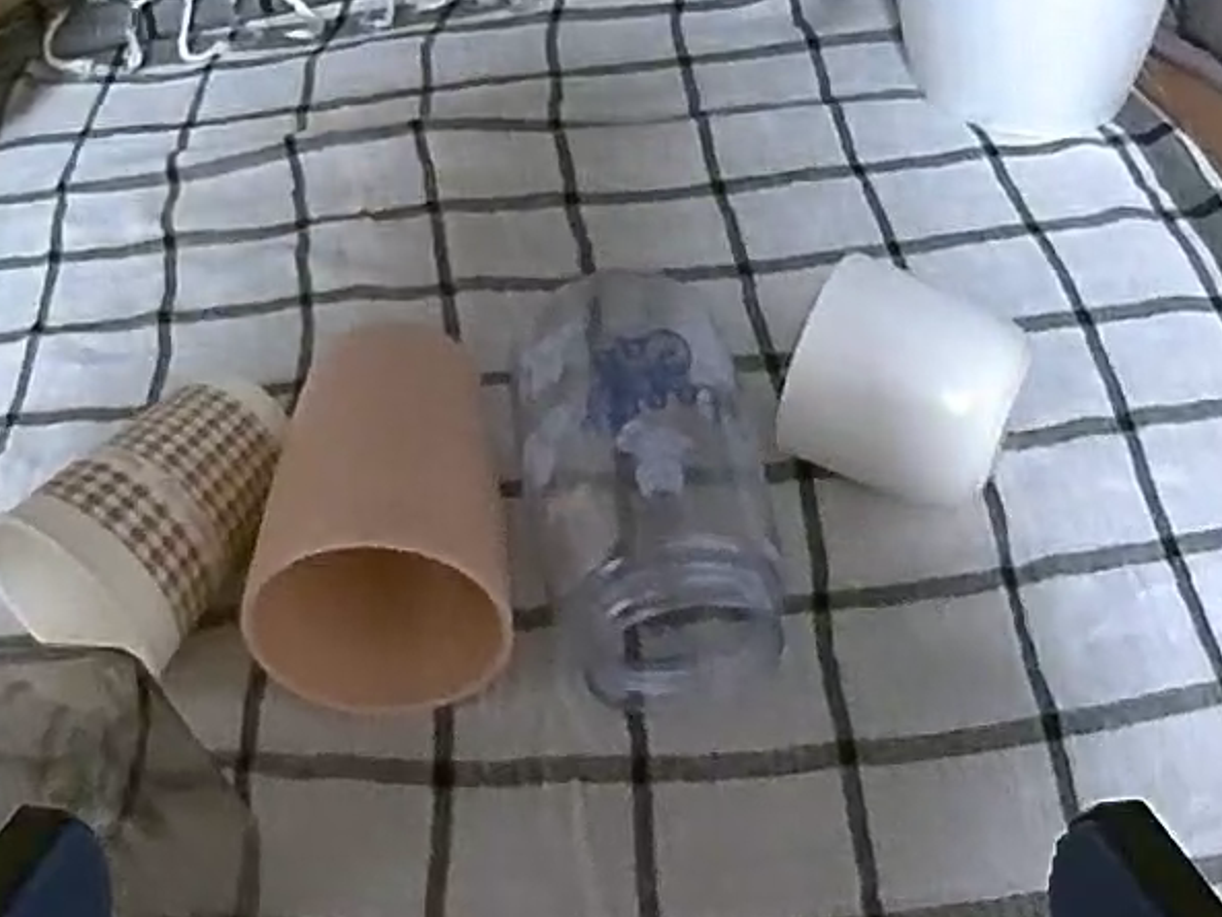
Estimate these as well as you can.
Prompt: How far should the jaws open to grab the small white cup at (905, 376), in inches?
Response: Looks like 3in.

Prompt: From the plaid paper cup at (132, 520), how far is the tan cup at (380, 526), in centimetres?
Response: It's about 8cm.

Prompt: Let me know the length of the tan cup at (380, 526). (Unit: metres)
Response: I'd say 0.12m.

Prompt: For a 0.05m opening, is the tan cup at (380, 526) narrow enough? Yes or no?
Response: no

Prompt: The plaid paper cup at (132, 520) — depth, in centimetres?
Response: Roughly 35cm.

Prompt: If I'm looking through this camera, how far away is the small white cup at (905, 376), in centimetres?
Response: Estimated at 36cm.

